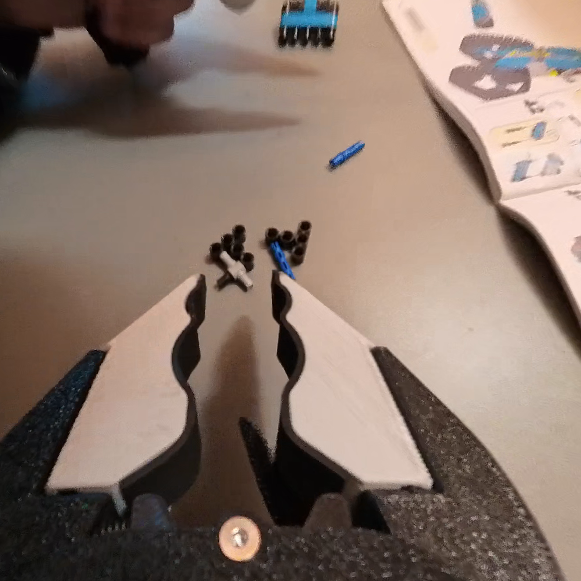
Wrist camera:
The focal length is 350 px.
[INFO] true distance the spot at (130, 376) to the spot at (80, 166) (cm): 19.4
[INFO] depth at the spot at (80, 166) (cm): 21.5
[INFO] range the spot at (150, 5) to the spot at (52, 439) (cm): 23.3
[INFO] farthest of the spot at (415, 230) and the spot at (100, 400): spot at (415, 230)
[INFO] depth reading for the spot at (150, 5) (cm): 19.8
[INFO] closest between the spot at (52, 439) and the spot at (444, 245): spot at (52, 439)
